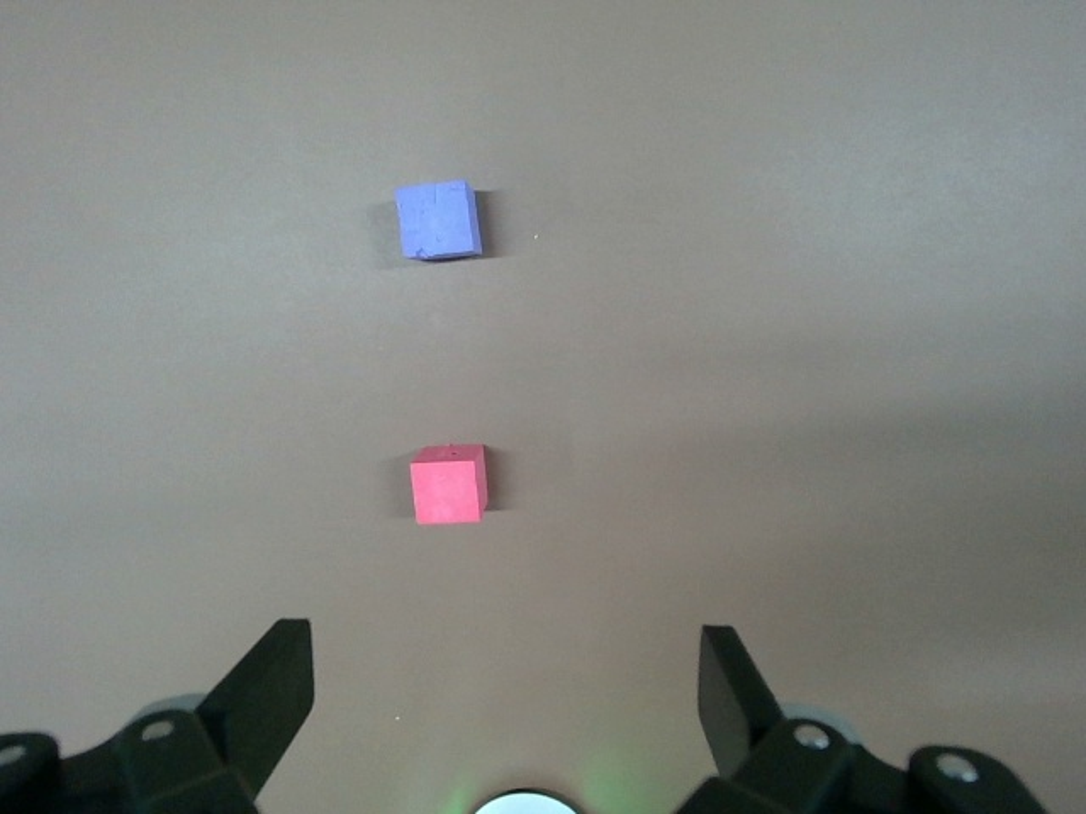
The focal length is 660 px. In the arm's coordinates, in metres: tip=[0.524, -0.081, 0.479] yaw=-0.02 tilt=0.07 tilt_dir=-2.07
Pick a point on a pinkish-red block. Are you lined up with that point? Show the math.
Pinkish-red block: pixel (447, 473)
Going straight down, the gripper lands at: (554, 402)
Offset right in the image: about -0.098 m
Offset up in the image: about -0.058 m
Image right, in the arm's axes = (cos(yaw), sin(yaw)) = (cos(-0.02), sin(-0.02)) = (1.000, -0.020)
Image up, in the arm's axes = (-sin(yaw), cos(yaw)) = (0.020, 1.000)
Move = offset right * image right + offset up * image up = -0.098 * (1.000, -0.020) + (-0.058) * (0.020, 1.000) = (-0.099, -0.056) m
New position = tip + move = (0.524, -0.081) + (-0.099, -0.056) = (0.425, -0.137) m
Distance to move = sqrt((-0.099)^2 + (-0.056)^2) = 0.114 m
Lined up (within 0.02 m)? 0.114 >= 0.02, so no
